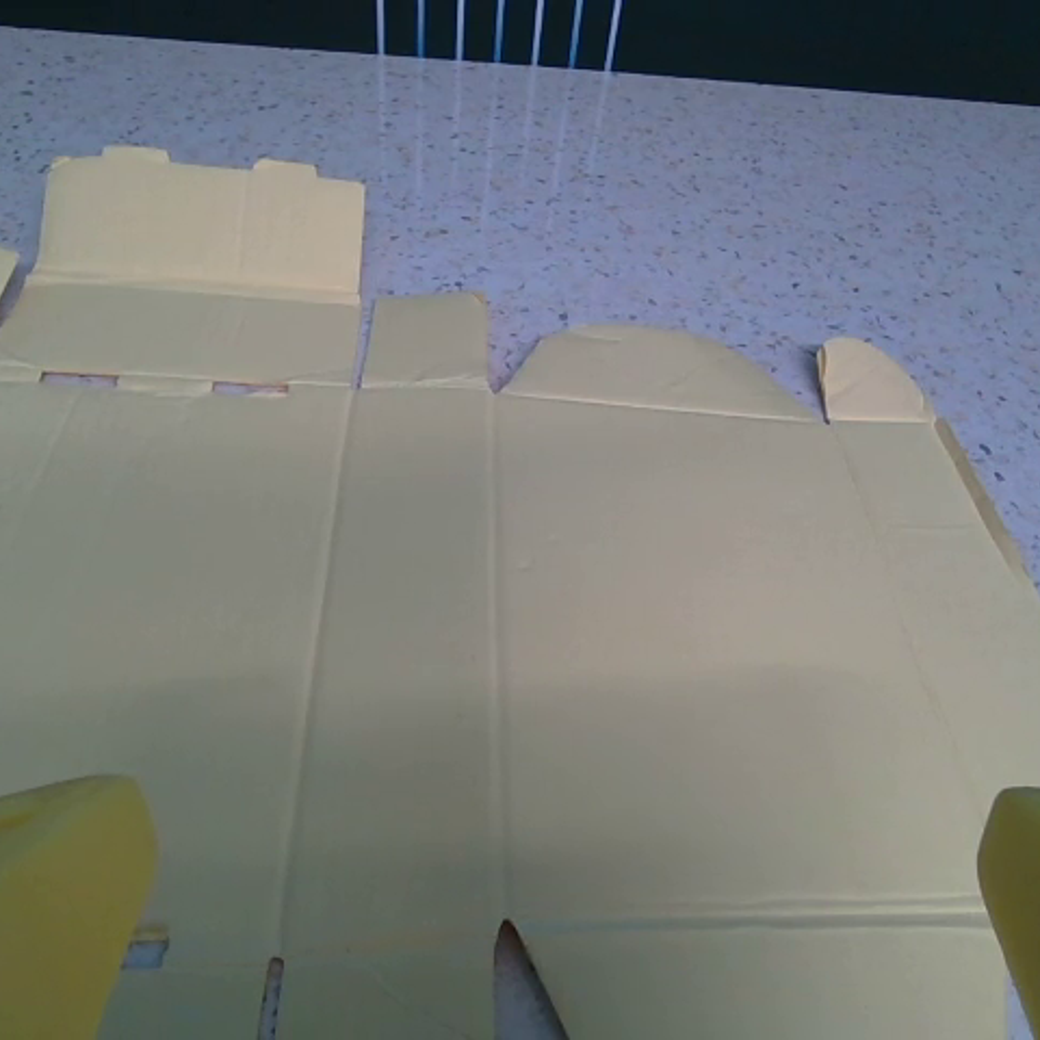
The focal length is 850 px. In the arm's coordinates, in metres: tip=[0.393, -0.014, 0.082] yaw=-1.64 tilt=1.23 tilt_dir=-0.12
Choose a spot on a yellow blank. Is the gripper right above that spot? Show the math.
Yellow blank: at (512, 627)
Spot straight below the gripper: (508, 998)
Offset right in the image ≈ -0.003 m
Offset up in the image ≈ 0.076 m
Image right, in the arm's axes = (cos(yaw), sin(yaw)) = (cos(-1.64), sin(-1.64)) = (-0.069, -0.998)
Image up, in the arm's axes = (-sin(yaw), cos(yaw)) = (0.998, -0.069)
Move = offset right × image right + offset up × image up = -0.003 × (-0.069, -0.998) + 0.076 × (0.998, -0.069) = (0.076, -0.002) m
New position = tip + move = (0.393, -0.014) + (0.076, -0.002) = (0.469, -0.016) m
Distance to move = √(0.076² + (-0.002)²) = 0.076 m
Lined up (within 0.02 m)? 0.076 ≥ 0.02, so no
